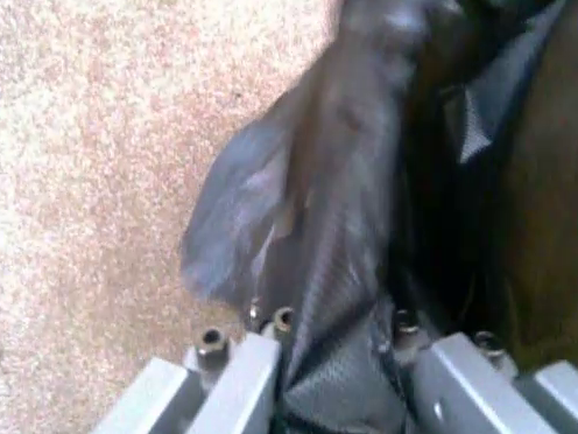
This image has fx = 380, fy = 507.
How far is the surface at column 110, row 154 from where the picture was taken (centimeters)? Round it.
roughly 33 centimeters
How far is the surface at column 73, row 408 from where the picture was taken (centimeters)? Round it.
roughly 29 centimeters
How far is the surface at column 288, row 54 from where the picture was taken (centimeters)? Round it.
roughly 38 centimeters
How far is the surface at column 76, row 376 from where the picture was taken (centimeters)? Round it.
roughly 29 centimeters
How far is the surface at column 213, row 149 from where the picture was taken (centimeters)? Round it.
roughly 34 centimeters
